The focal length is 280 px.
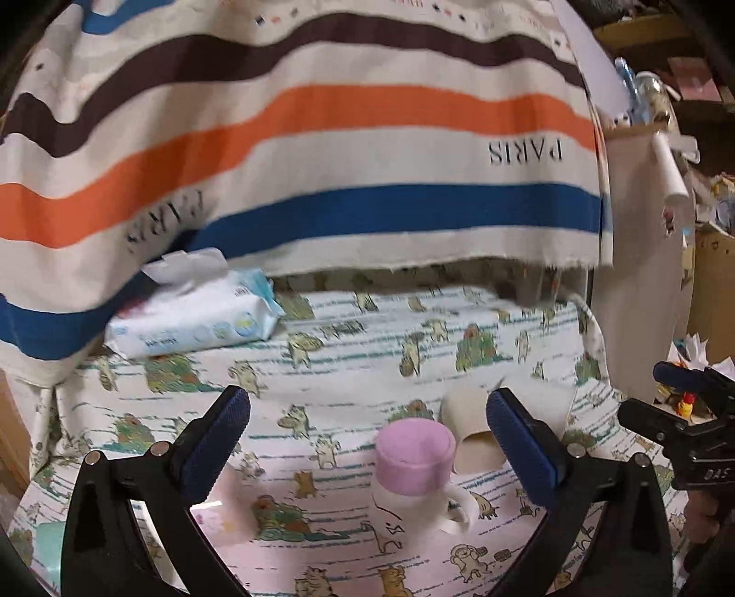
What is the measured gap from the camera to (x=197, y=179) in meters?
0.271

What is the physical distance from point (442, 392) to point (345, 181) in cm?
30.1

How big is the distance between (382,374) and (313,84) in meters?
0.363

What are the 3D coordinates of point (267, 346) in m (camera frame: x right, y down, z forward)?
(-0.107, 0.044, 0.294)

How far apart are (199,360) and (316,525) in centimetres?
21.4

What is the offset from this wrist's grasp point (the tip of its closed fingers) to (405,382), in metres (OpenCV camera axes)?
(0.050, 0.059, 0.212)

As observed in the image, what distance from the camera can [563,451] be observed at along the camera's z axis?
0.197 feet

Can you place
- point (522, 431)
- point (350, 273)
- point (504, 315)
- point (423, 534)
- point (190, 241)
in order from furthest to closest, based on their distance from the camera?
1. point (350, 273)
2. point (504, 315)
3. point (190, 241)
4. point (423, 534)
5. point (522, 431)

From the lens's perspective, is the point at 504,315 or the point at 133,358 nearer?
the point at 133,358

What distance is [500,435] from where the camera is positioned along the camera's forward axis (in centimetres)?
9.3

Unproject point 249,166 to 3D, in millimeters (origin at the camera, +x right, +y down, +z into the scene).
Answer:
(-134, -161, 276)

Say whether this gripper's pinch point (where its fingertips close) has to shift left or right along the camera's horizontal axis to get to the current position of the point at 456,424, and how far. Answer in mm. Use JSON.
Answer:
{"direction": "right", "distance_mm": 102}

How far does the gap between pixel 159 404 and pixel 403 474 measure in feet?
0.976

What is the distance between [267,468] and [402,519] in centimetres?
18.1

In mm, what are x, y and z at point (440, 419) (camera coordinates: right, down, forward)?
(104, 157, 365)

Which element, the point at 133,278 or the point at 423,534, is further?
the point at 133,278

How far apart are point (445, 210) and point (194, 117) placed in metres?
0.340

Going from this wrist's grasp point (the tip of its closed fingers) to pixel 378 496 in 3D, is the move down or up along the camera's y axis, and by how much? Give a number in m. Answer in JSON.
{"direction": "down", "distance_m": 0.123}

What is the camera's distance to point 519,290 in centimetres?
42.4

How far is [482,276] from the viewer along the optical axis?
526mm

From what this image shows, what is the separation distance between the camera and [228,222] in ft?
0.975

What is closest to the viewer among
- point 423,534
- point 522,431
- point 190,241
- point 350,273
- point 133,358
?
point 522,431

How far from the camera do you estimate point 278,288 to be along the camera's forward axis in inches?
16.67

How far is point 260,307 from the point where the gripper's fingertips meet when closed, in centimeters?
18.7

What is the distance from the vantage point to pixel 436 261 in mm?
374

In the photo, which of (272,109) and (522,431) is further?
(272,109)

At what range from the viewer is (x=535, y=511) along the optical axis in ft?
0.636
